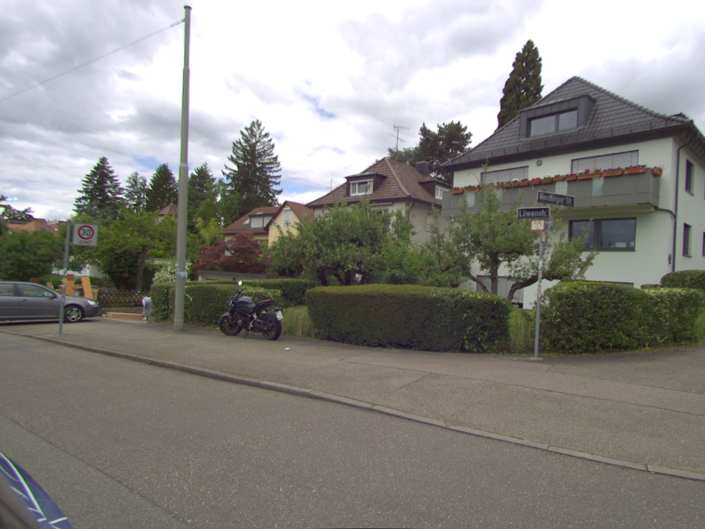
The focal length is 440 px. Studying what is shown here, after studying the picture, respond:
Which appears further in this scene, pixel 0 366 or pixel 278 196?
pixel 278 196

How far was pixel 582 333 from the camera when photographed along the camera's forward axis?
25.9 ft

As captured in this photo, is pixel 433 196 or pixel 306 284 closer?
pixel 306 284

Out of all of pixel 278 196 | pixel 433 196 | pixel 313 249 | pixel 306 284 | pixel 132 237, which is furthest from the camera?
pixel 278 196

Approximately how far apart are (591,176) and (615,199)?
4.34 feet

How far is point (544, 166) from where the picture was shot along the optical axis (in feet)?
68.8

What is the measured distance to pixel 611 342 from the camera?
7.89 meters

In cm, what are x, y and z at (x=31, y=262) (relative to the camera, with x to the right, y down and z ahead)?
(-1543, -8, 2182)

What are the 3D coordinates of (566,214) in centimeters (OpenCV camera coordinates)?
(972, -223, 1954)

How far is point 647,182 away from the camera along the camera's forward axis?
16.4 metres

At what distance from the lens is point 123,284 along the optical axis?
28.3 m

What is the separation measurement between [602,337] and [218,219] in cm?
6793

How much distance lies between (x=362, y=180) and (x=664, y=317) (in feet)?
92.3

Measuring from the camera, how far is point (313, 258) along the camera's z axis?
1200 centimetres

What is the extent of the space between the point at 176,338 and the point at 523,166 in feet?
59.4

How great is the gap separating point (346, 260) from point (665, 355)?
7949 mm

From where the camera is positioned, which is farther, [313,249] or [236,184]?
[236,184]

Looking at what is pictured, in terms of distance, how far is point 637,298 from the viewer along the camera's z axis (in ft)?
25.8

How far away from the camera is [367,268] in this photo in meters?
12.8

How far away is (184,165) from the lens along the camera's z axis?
12.6 m

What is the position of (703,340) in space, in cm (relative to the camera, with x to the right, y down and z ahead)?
(715, 151, 865)

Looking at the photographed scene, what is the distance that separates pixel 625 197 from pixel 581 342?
39.2ft

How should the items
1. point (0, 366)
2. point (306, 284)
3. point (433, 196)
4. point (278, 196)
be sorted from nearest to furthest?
point (0, 366) < point (306, 284) < point (433, 196) < point (278, 196)
